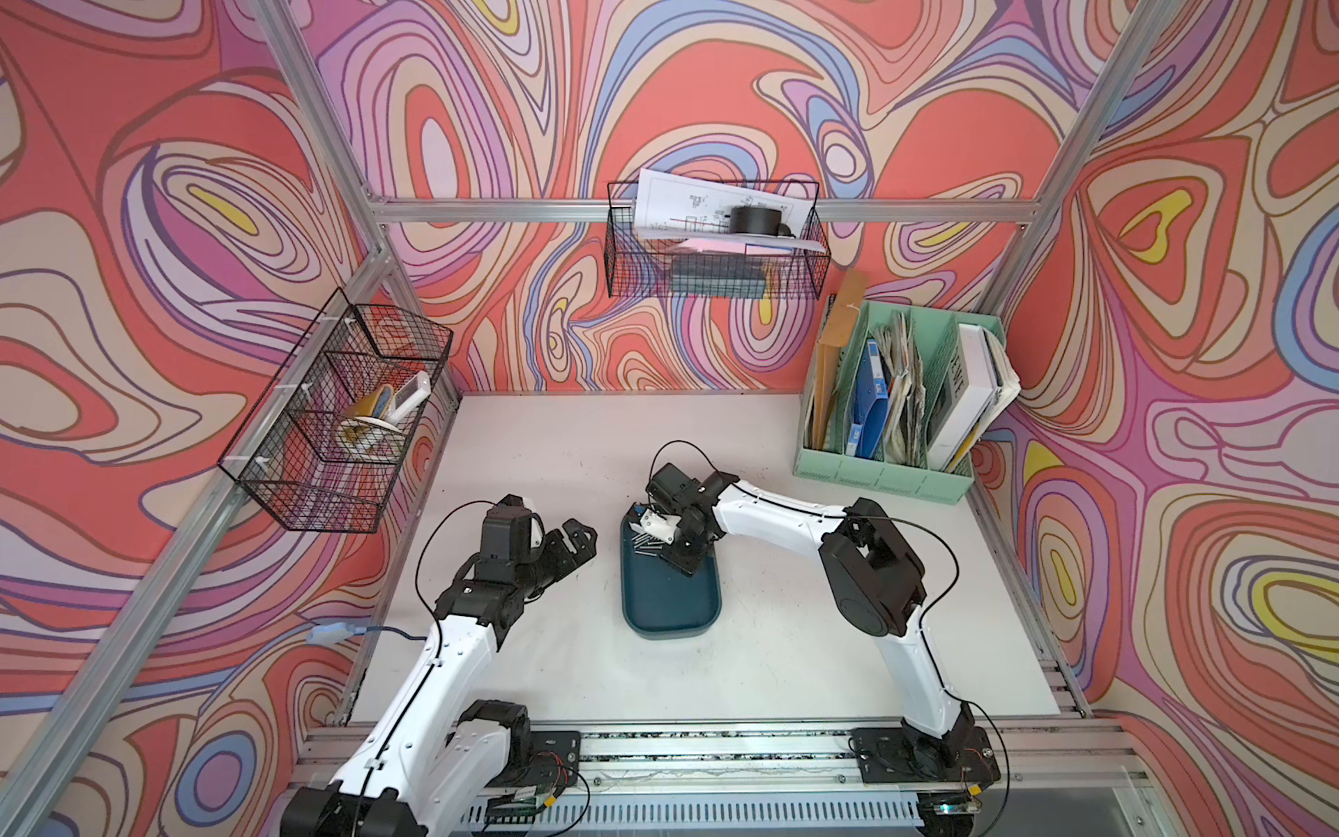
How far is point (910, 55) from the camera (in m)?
0.763
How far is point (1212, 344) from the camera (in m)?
0.632
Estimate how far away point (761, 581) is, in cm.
93.0
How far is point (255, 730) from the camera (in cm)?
68.0
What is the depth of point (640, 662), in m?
0.843
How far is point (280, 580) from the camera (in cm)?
73.1
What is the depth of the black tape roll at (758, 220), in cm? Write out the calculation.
True size ≈ 9.6 cm
Endpoints: (728, 217), (787, 223)
Size in the image = √((787 - 728)² + (223 - 217)²) = 59 px
Focal length ≈ 510 px
Distance = focal length × true size / size in the image = 510 × 9.6 / 59 = 83.0 cm
